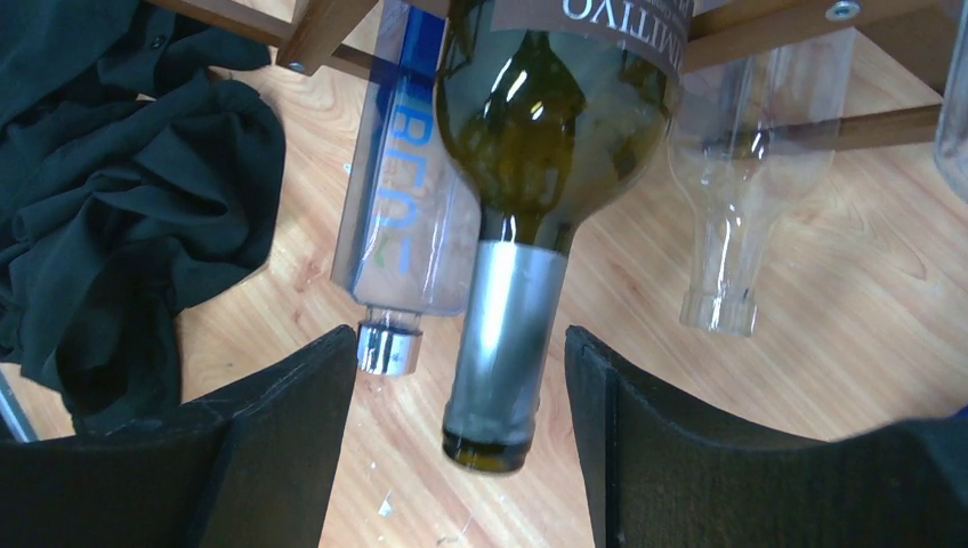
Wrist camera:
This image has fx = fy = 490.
Between the rack at column 748, row 27 and the bottle at column 556, row 88, the object the gripper's fingertips would have to travel farther to reach is the rack.
If the robot picked up the bottle at column 556, row 88, it would carry it to the black cloth at column 143, row 177 by moving it to the left in the frame.
versus the rack at column 748, row 27, the black cloth at column 143, row 177 in camera depth: farther
